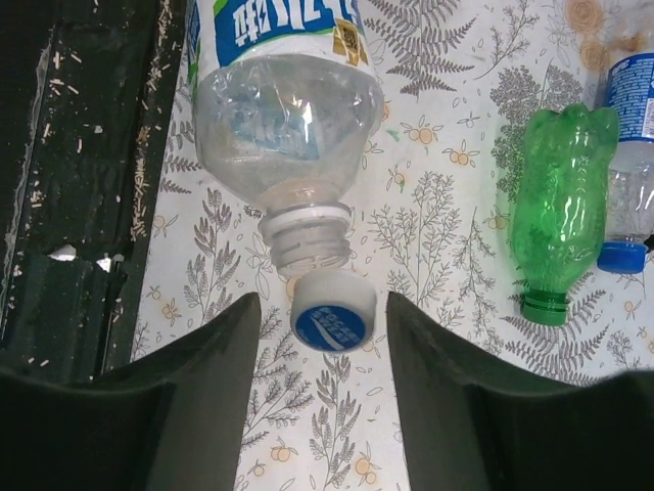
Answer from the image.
<question>Would the gripper have to move left or right to meet the green bottle? Reply in plain English.</question>
<answer>It's right for the green bottle.</answer>
<question>Looking at the image, is the green cap situated on the gripper's left or right? Reply in plain English.</question>
<answer>For the green cap, it's right.</answer>
<question>How far forward, along the gripper's axis, is the green cap from the tips of the jaws, in inches? Reply in plain English.</question>
<answer>Close to 3.2 in.</answer>
<question>In gripper-forward terms, how far away is the green bottle from the tips, in inches? Reply in plain English.</question>
<answer>4.6 in ahead.</answer>
